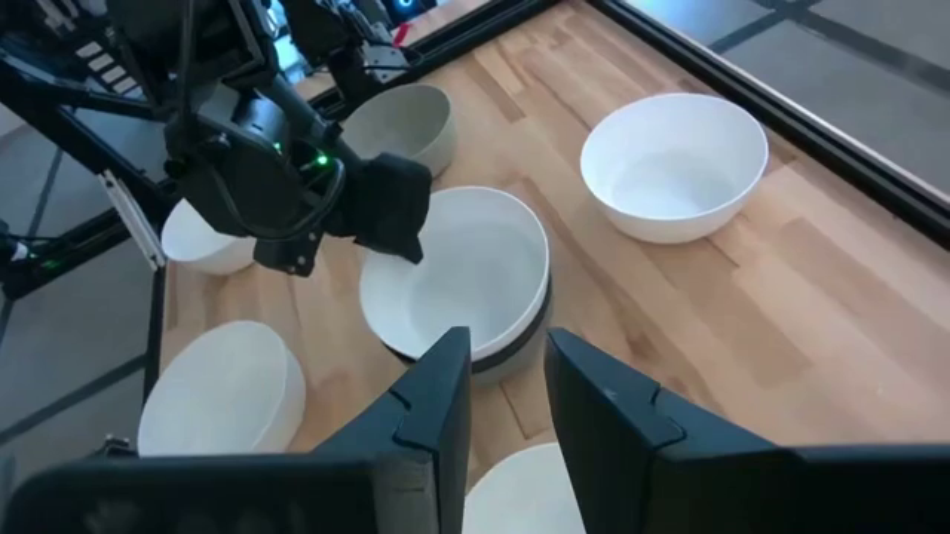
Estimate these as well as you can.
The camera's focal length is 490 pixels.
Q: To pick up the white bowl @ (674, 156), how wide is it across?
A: 6.3 in
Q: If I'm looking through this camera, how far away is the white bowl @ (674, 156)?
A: 19.7 in
